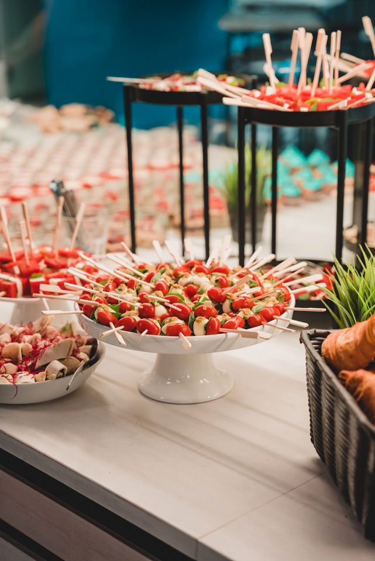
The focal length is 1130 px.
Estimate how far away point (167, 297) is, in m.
1.583
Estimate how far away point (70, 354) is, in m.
1.637
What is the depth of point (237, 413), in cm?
160.6
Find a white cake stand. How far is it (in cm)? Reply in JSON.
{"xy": [182, 362], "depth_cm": 163.9}
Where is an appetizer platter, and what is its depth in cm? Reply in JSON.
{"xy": [185, 313], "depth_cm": 154.6}
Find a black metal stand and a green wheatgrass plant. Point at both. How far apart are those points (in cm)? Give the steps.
Black metal stand: at (179, 104), depth ≈ 198.0 cm
Green wheatgrass plant: at (233, 177), depth ≈ 237.9 cm
Offset in the image plane ≈ 14.3 cm
Depth offset = 237.9 − 198.0 = 39.9 cm
Straight-line distance = √(offset in the image plane² + depth offset²) = √(14.3² + 39.9²) = 42.4 cm
